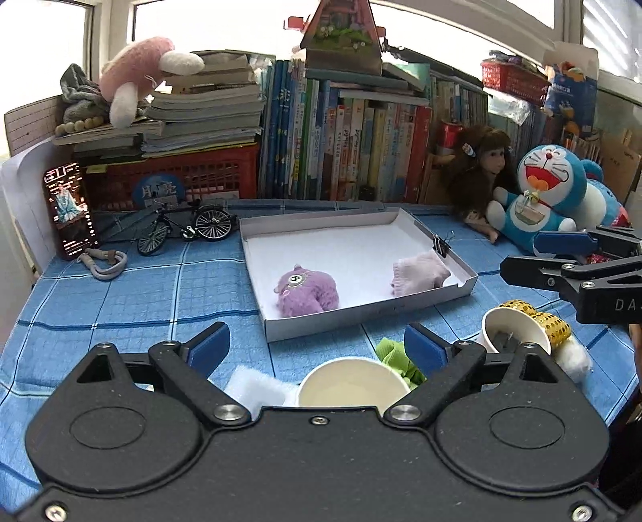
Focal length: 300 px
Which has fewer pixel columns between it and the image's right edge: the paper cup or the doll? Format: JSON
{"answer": "the doll"}
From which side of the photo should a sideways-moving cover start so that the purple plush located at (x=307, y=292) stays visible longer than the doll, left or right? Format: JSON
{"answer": "right"}
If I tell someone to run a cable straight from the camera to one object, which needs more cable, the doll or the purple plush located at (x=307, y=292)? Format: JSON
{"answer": "the doll"}
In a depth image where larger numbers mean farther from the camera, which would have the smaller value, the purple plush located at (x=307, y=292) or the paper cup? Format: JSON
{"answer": "the paper cup"}
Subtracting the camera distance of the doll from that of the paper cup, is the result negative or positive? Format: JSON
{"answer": "negative"}
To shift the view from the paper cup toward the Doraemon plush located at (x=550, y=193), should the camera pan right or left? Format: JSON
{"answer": "right"}
